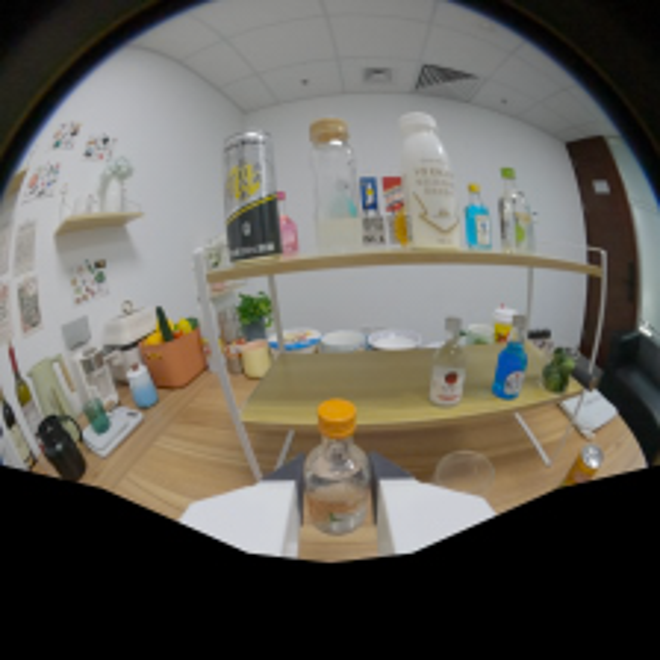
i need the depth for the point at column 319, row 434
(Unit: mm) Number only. 470
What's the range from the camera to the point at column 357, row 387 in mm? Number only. 329
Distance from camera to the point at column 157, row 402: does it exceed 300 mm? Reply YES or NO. YES
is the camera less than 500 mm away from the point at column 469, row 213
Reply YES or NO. YES
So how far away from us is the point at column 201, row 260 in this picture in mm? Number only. 214
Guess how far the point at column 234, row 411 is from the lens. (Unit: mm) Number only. 269
